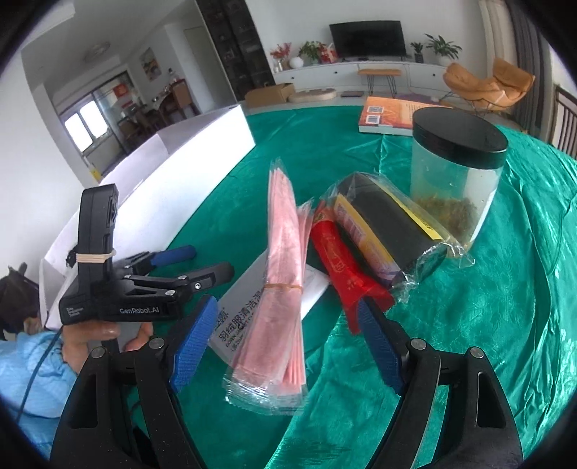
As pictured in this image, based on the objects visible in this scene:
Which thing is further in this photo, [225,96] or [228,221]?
[225,96]

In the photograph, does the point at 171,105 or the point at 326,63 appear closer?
the point at 326,63

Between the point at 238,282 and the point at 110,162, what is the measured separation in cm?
545.1

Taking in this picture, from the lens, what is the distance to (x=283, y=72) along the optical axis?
2.338 metres

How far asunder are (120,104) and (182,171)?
5.596 metres

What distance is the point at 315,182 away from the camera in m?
0.290

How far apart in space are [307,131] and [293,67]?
2.746 metres

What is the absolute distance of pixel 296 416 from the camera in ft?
0.399

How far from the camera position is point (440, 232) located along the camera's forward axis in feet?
0.426

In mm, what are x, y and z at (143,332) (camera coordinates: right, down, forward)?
(-134, 88, 166)

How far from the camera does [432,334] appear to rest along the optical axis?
5.16 inches

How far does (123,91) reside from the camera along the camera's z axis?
3.253 meters

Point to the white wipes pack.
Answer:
(245, 318)

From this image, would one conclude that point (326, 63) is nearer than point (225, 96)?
Yes

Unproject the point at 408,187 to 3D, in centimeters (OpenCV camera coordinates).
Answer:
(14.9, -6.3, 23.7)

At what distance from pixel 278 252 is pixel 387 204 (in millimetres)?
90

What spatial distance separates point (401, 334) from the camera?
0.074m

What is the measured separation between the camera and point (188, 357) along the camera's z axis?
72mm
